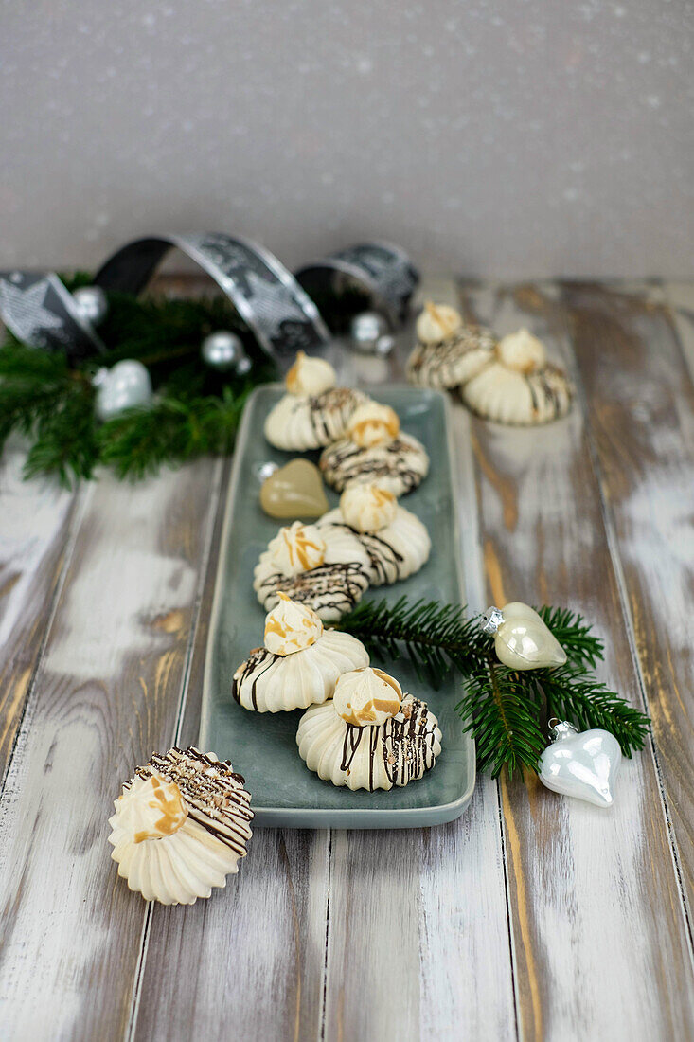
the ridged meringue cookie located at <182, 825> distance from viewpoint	641 millimetres
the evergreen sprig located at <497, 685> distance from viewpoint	708 millimetres
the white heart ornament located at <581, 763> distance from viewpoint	697 millimetres
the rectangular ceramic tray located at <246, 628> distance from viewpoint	771 millimetres
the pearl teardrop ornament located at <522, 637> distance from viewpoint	707 millimetres
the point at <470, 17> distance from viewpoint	1023 millimetres
